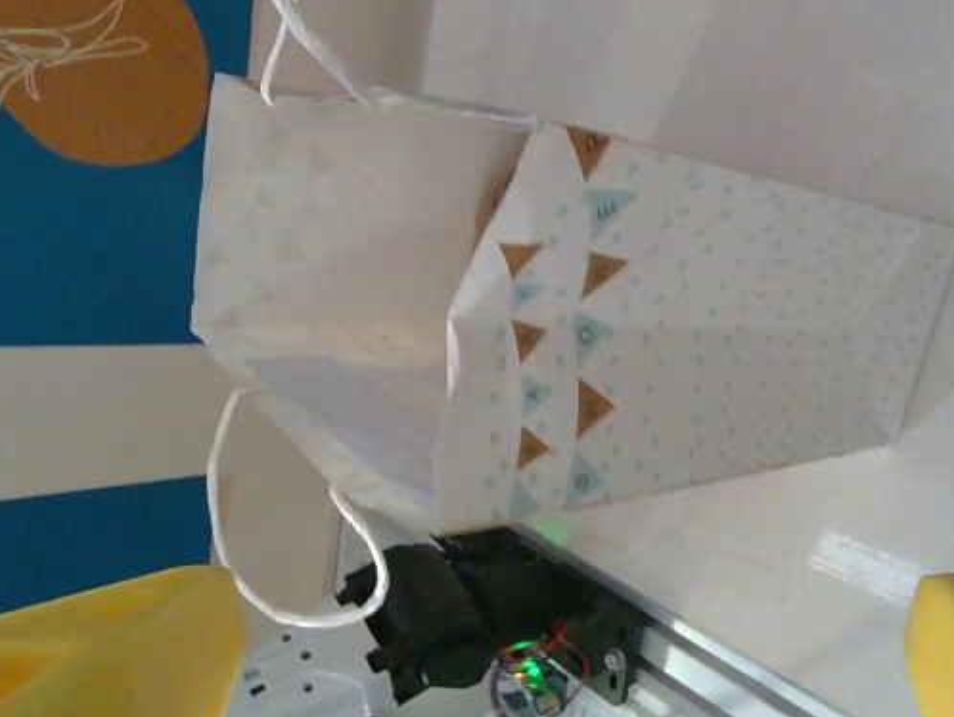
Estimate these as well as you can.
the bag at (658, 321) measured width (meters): 0.106
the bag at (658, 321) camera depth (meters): 0.235
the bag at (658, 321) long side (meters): 0.337
